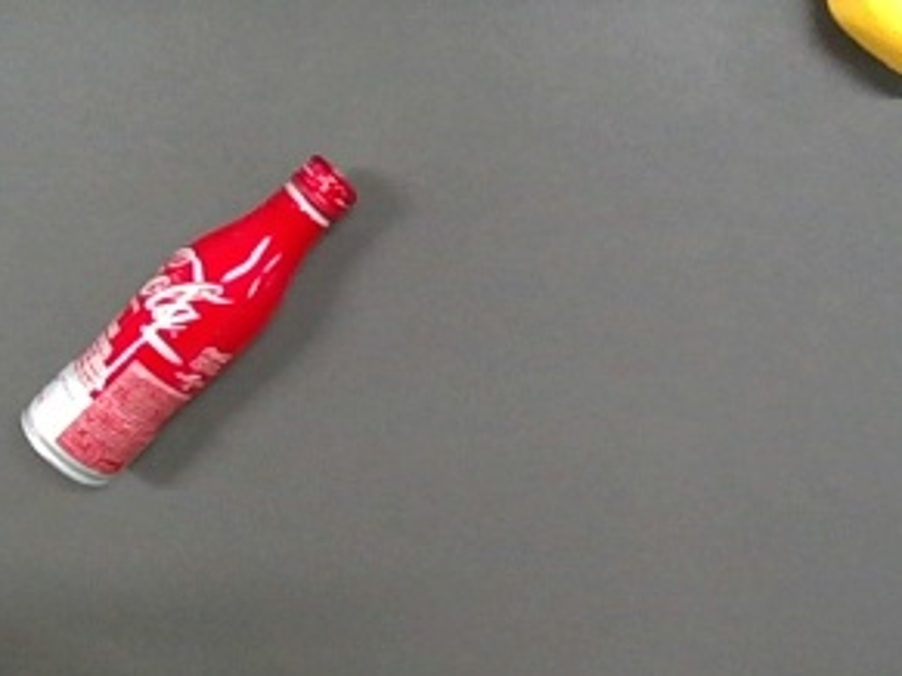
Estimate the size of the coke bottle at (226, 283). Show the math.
True span ~ 18.9 cm
Edges: (51, 459), (336, 174)
Apparent span = sqrt((336 - 51)**2 + (459 - 174)**2) = 403 px
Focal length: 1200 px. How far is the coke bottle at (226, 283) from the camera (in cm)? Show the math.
Distance from the camera = focal length * true span / apparent span = 1200 * 18.9 / 403 = 56.3 cm
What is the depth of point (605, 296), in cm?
57.3
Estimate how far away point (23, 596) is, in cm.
60.1
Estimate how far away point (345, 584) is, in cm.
59.9
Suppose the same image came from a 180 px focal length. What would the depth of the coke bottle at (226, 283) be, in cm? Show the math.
Distance from the camera = focal length * true span / apparent span = 180 * 18.9 / 403 = 8.4 cm
